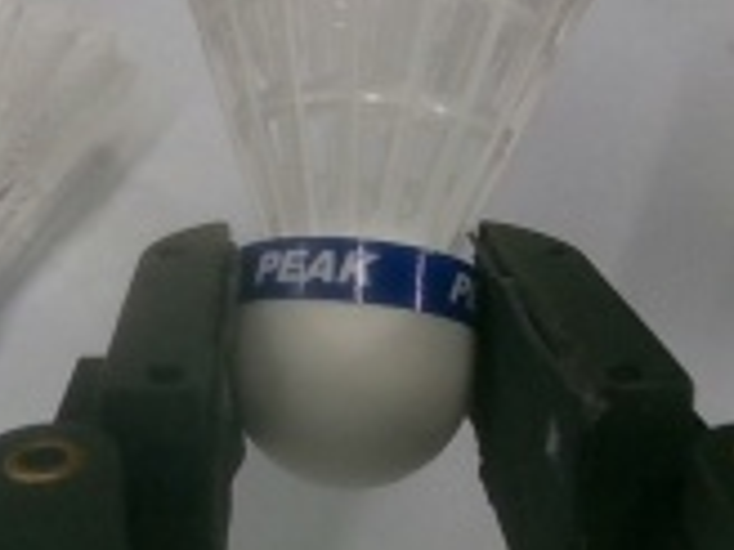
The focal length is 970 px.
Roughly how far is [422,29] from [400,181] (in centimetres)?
1.3

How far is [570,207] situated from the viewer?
285 mm

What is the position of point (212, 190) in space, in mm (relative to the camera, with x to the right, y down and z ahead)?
(-39, -22, 242)

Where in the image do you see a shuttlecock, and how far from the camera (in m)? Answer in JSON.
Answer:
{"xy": [387, 87], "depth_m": 0.082}

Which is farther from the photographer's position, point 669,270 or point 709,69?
point 709,69

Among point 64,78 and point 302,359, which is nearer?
point 302,359

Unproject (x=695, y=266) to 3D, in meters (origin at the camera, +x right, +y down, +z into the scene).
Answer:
(0.095, -0.003, 0.295)

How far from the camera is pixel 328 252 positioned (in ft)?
0.276

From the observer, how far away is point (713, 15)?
13.69 inches

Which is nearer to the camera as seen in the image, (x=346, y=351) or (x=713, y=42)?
(x=346, y=351)

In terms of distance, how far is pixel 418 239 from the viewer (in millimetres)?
86

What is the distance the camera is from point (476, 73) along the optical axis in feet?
0.275

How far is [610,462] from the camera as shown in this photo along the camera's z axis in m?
0.076

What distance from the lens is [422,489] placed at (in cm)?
23.1

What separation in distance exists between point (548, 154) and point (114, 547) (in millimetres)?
245

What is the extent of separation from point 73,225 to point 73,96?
42 mm

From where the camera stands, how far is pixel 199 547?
0.252ft
